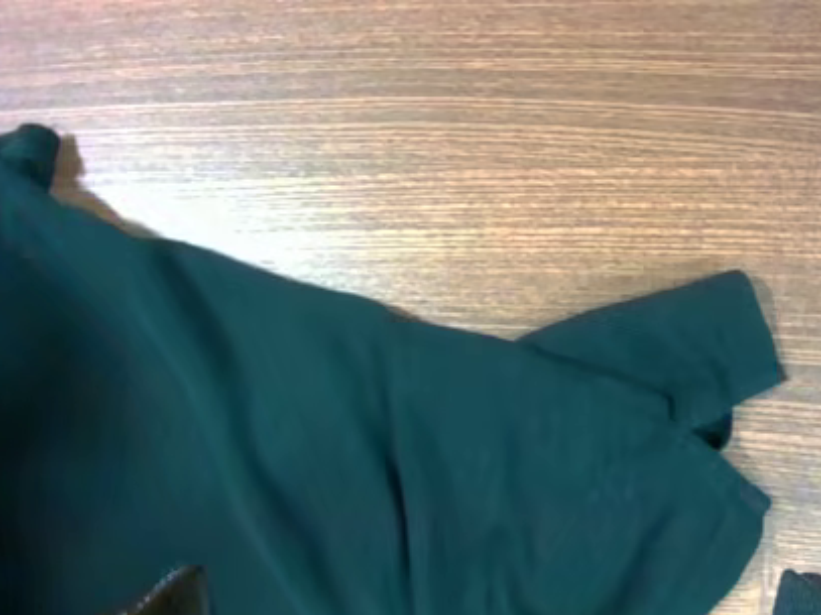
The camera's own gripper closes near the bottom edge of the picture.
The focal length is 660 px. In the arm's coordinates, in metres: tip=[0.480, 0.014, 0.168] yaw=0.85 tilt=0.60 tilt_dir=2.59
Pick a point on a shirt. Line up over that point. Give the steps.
Shirt: pixel (275, 484)
Spot straight below the gripper: (559, 514)
Gap right in the image: about -0.122 m
Gap up in the image: about 0.010 m
Image right, in the arm's axes = (cos(yaw), sin(yaw)) = (cos(0.85), sin(0.85)) = (0.660, 0.751)
Image up, in the arm's axes = (-sin(yaw), cos(yaw)) = (-0.751, 0.660)
Move = gap right * image right + gap up * image up = -0.122 * (0.660, 0.751) + 0.010 * (-0.751, 0.660) = (-0.088, -0.085) m
Target = tip + move = (0.480, 0.014) + (-0.088, -0.085) = (0.392, -0.071) m
Distance to move = sqrt((-0.088)^2 + (-0.085)^2) = 0.122 m
Lined up already (within 0.02 m)? 0.122 >= 0.02, so no
